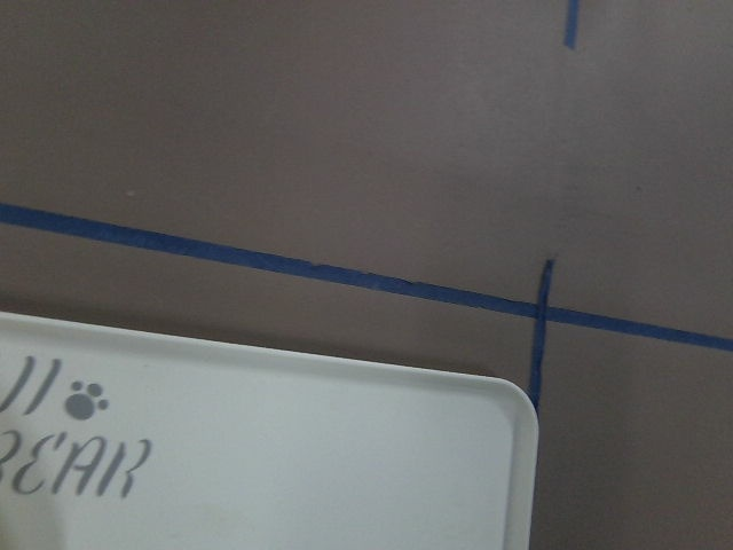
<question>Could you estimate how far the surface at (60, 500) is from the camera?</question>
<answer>Roughly 0.263 m from the viewpoint.</answer>
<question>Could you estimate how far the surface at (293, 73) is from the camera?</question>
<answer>Roughly 0.331 m from the viewpoint.</answer>
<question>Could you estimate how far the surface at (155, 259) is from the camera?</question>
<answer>Roughly 0.292 m from the viewpoint.</answer>
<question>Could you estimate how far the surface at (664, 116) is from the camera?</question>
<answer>Roughly 0.433 m from the viewpoint.</answer>
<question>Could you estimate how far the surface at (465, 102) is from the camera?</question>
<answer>Roughly 0.370 m from the viewpoint.</answer>
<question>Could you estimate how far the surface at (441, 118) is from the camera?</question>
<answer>Roughly 0.363 m from the viewpoint.</answer>
